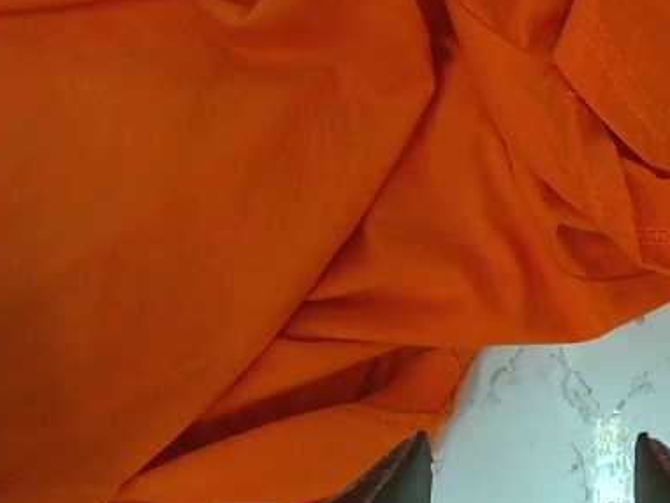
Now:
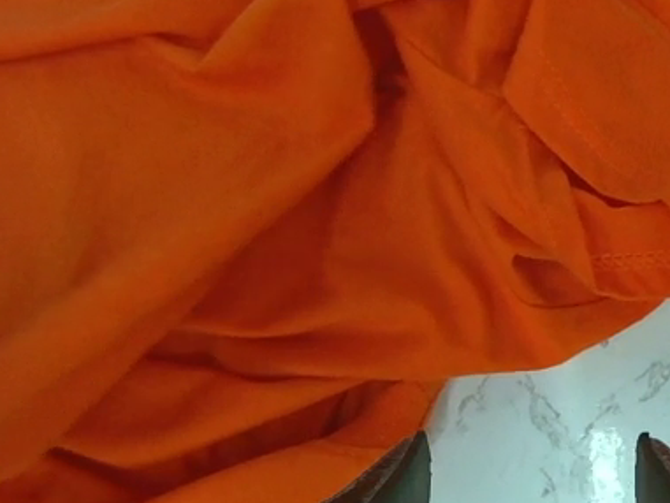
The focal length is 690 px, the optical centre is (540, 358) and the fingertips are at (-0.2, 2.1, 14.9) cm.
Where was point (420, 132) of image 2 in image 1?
[468, 96]
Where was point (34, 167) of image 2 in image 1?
[76, 118]
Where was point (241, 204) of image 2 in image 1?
[285, 163]
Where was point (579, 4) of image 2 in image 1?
out of view
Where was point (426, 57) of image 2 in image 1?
[478, 19]
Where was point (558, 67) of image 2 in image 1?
[611, 34]
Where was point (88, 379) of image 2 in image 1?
[126, 332]
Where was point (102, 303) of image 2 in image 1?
[146, 256]
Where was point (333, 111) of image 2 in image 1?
[380, 72]
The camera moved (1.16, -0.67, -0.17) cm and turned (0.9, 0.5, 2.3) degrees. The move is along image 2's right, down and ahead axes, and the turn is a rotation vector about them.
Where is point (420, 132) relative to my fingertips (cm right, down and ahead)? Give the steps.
In image 1: (468, 96)
Lens distortion: small
With the camera's turn undone = (468, 96) rotated by (-0.9, -0.5, -2.3) degrees = (452, 111)
Disparity in x = 452 − 420 = 32 px
Pixels from centre = 452 − 540 = -88 px
Depth = (focal length × move right − pixels from centre × move ahead) ÷ disparity = (690 × 1.16 − (-88) × (-0.17)) ÷ 32 = (800.4 − 14.96) ÷ 32 = 785.44 ÷ 32 = 24.5 cm
Right of the camera = (x − centre x) × depth ÷ focal length = (420 − 540) × 24.5 ÷ 690 = -4.3 cm
Down from the camera = (y − centre y) × depth ÷ focal length = (132 − 358) × 24.5 ÷ 690 = -8.0 cm
From the fingertips = (right, down, depth) − fingertips = (-4.3, -8.0, 24.5) − (-0.2, 2.1, 14.9) = (-4.1, -10.1, 9.6) cm
Would closing now pinch that exact spot? no
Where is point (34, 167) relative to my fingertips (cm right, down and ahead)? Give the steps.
In image 1: (76, 118)
Lens distortion: small
With the camera's turn undone = (76, 118) rotated by (-0.9, -0.5, -2.3) degrees = (61, 148)
Disparity in x = 61 − 34 = 27 px
Pixels from centre = 61 − 540 = -479 px
Depth = (focal length × move right − pixels from centre × move ahead) ÷ disparity = (690 × 1.16 − (-479) × (-0.17)) ÷ 27 = (800.4 − 81.43) ÷ 27 = 718.97 ÷ 27 = 26.6 cm
Right of the camera ≈ -19.8 cm
Down from the camera ≈ -7.5 cm
From the fingertips = (right, down, depth) − fingertips = (-19.8, -7.5, 26.6) − (-0.2, 2.1, 14.9) = (-19.6, -9.6, 11.7) cm
Would closing now pinch that exact spot? no
